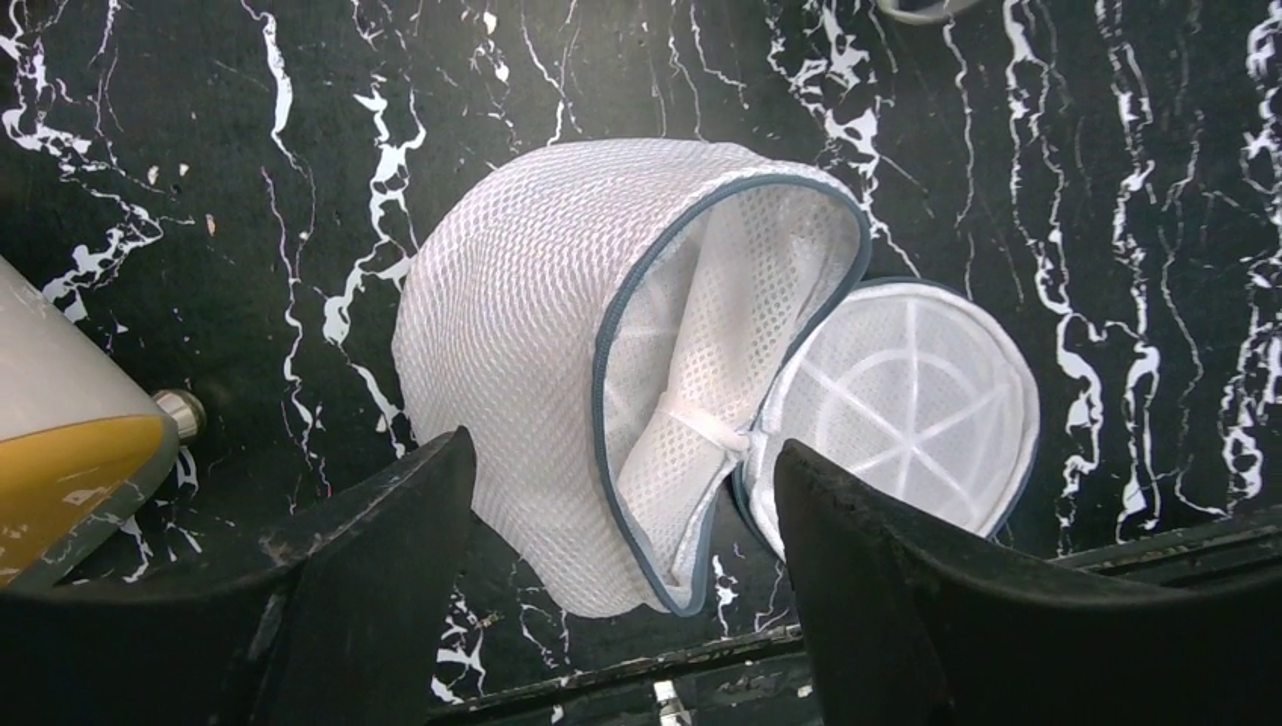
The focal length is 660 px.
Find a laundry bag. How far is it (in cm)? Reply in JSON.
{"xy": [634, 268], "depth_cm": 16.3}
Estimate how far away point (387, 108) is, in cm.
28.0
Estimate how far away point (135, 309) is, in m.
0.268
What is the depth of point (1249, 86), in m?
0.356
